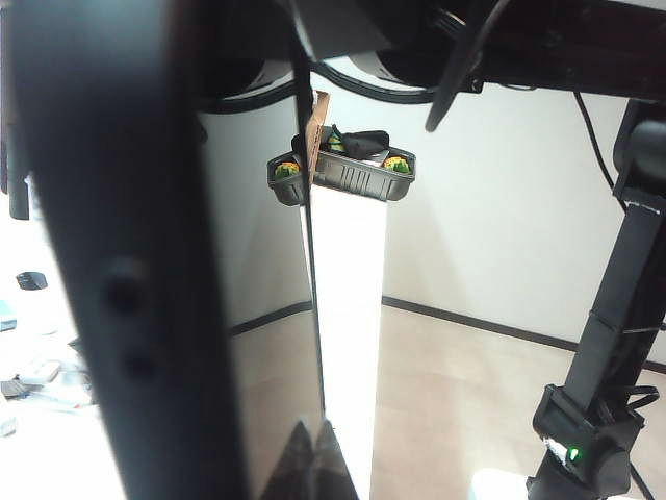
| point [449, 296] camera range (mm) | 2338 |
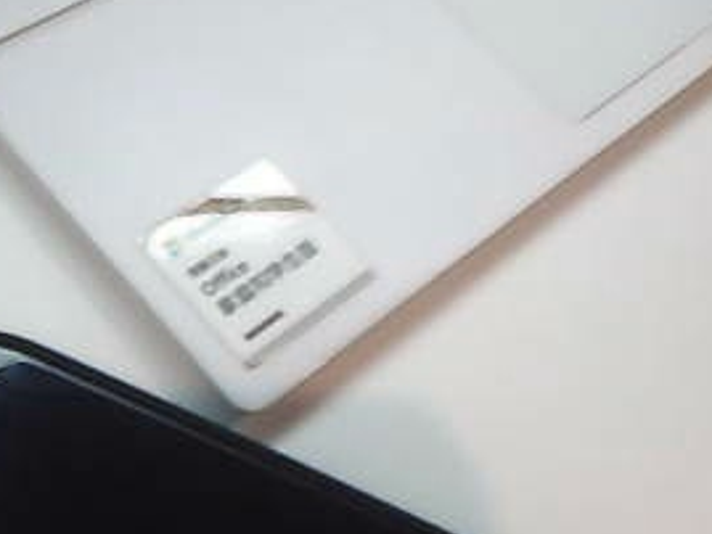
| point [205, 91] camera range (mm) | 224 |
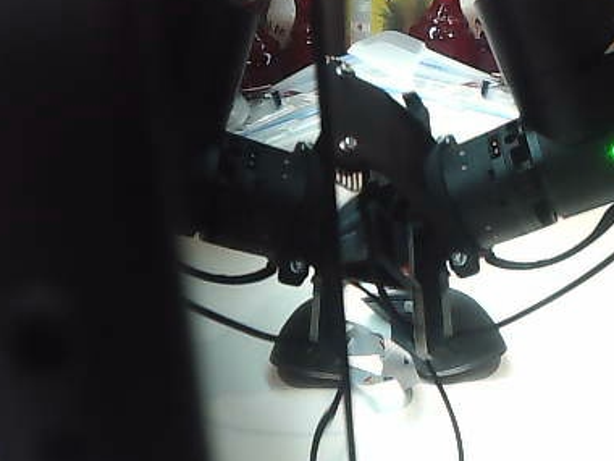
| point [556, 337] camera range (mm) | 571 |
